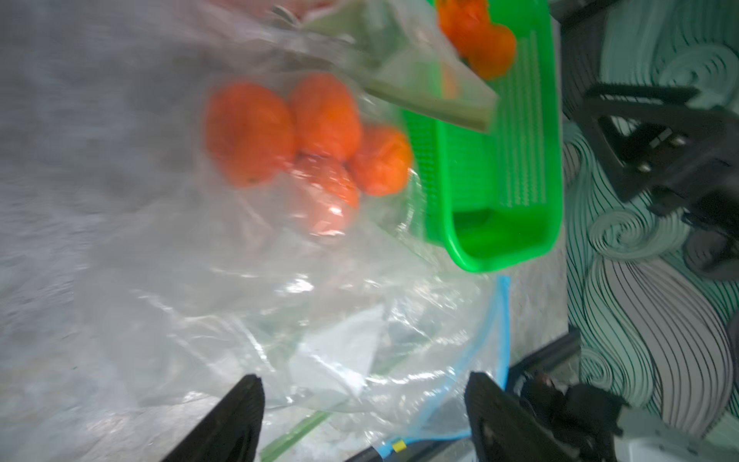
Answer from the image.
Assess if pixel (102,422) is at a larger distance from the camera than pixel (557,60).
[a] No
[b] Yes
a
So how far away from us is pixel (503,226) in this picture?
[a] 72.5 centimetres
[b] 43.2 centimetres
b
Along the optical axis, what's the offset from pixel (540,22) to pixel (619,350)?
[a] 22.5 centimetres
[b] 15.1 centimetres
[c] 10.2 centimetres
a
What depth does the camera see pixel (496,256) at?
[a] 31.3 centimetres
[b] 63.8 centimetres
a
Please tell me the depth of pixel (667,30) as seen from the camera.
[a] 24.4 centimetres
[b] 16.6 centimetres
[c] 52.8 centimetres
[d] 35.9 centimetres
c
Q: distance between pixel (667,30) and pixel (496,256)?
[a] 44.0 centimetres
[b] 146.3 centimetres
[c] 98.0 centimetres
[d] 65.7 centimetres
d
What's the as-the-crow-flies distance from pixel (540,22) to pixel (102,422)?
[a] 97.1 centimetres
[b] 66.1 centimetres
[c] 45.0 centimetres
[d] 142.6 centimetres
b
